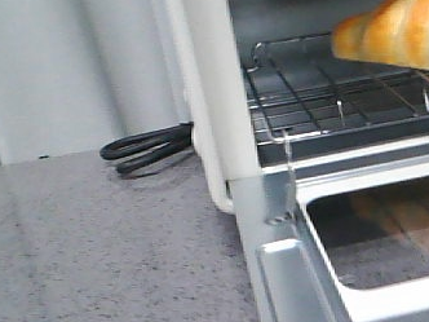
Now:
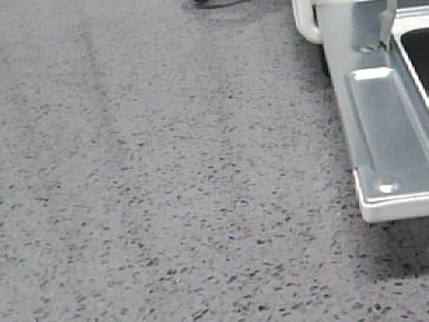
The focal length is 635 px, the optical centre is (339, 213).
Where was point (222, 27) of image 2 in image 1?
[147, 196]
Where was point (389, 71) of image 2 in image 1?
[296, 243]
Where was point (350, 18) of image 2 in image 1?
[260, 191]
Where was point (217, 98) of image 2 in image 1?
[142, 271]
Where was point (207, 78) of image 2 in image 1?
[132, 250]
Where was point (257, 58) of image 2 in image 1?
[180, 226]
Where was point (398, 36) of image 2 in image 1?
[304, 206]
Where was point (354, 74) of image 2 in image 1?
[264, 247]
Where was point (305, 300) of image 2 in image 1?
out of view
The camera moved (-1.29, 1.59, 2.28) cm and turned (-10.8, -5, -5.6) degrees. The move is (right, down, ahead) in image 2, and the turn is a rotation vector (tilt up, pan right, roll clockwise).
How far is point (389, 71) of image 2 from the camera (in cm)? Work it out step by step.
In image 1: (296, 243)
Lens distortion: small
With the camera's turn undone = (296, 243) rotated by (10.8, 5, 5.6) degrees = (355, 121)
Shift in y = 121 - 71 = 50 px
Pixels from centre = 121 - 213 = -92 px
Depth = (focal length · move down - pixels from centre · move ahead) / shift = (635 · 1.59 - (-92) · 2.28) / 50 = (1009.65 - (-209.76)) / 50 = 1219.41 / 50 = 24.4 cm
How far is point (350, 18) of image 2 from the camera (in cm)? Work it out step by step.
In image 1: (260, 191)
Lens distortion: small
With the camera's turn undone = (260, 191) rotated by (10.8, 5, 5.6) degrees = (323, 64)
Shift in y = 64 - 18 = 46 px
Pixels from centre = 64 - 213 = -149 px
Depth = (focal length · move down - pixels from centre · move ahead) / shift = (635 · 1.59 - (-149) · 2.28) / 46 = (1009.65 - (-339.72)) / 46 = 1349.37 / 46 = 29.3 cm
